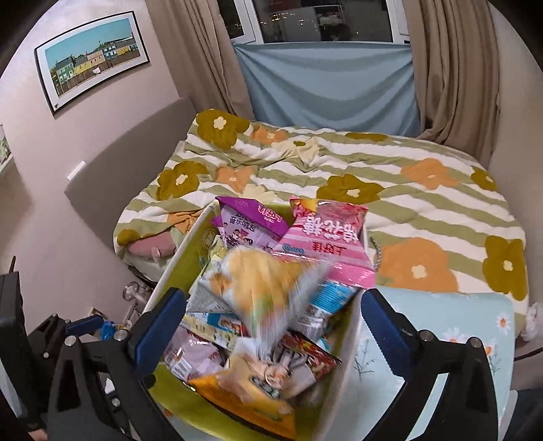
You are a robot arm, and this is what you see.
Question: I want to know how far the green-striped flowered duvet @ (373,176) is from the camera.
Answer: 75.6 cm

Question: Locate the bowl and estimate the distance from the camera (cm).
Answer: not in view

